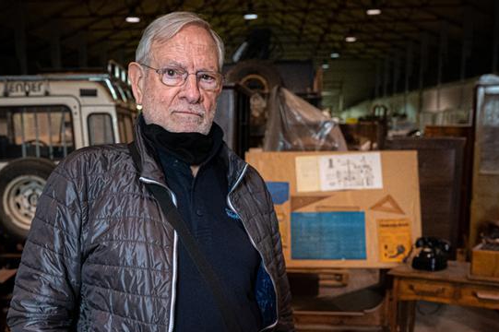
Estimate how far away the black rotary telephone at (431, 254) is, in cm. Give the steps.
Opposite edges: (413, 254), (450, 254)
Physical span parallel to the image plane ≈ 22.9 cm
Span in the image = 450 - 413 = 37 px
Focal length ≈ 600 px
Depth = focal length × physical span / span in the image = 600 × 22.9 / 37 = 371.4 cm
